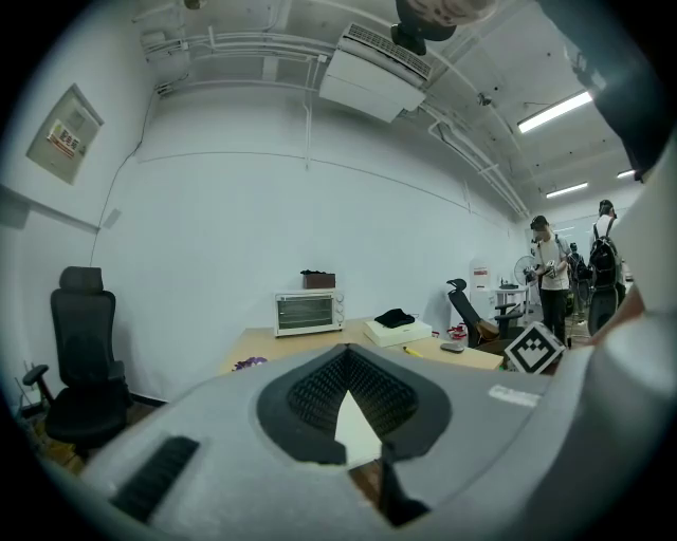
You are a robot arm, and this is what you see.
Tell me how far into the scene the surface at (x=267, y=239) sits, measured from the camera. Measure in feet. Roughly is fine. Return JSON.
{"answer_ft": 3}

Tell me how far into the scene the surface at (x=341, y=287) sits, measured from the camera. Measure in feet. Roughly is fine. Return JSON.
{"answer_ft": 4}

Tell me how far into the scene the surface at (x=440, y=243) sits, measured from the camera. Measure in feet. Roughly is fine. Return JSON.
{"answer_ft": 6}

